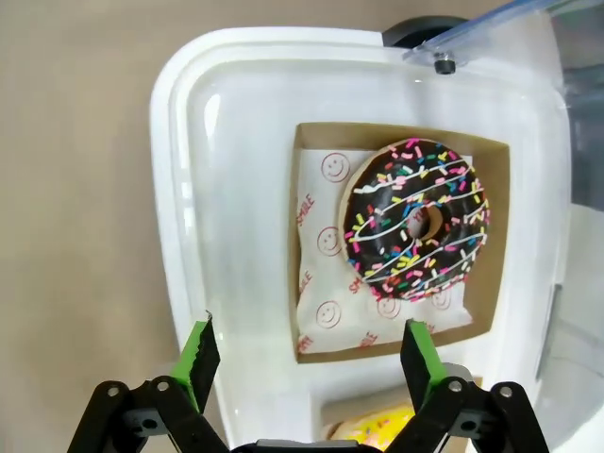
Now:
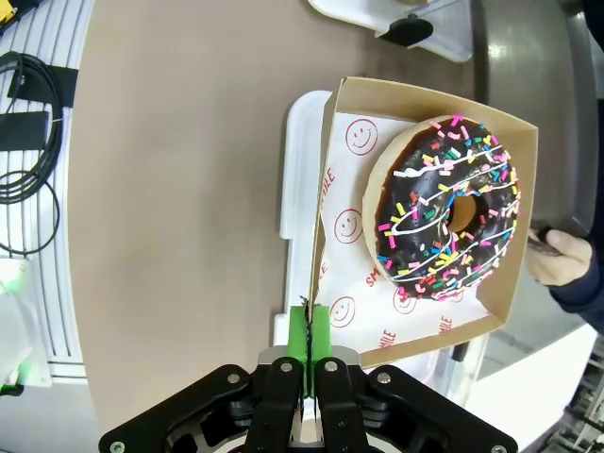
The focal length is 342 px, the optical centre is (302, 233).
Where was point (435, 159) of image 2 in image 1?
moved
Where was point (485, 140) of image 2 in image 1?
moved
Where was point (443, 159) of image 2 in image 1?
moved
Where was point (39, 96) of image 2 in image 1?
out of view
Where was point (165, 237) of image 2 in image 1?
[25, 351]
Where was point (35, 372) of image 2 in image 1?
out of view
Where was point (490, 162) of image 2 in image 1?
moved
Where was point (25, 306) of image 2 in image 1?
out of view
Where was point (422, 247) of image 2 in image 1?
moved
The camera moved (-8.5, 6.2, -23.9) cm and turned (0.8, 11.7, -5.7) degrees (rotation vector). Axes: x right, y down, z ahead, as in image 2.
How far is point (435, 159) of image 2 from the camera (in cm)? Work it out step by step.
Match in image 1: it moved, so can't triangulate
Depth by eye ≈ 14.8 cm
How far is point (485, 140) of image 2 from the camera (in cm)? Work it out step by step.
Match in image 1: it moved, so can't triangulate
Depth by eye ≈ 15.4 cm
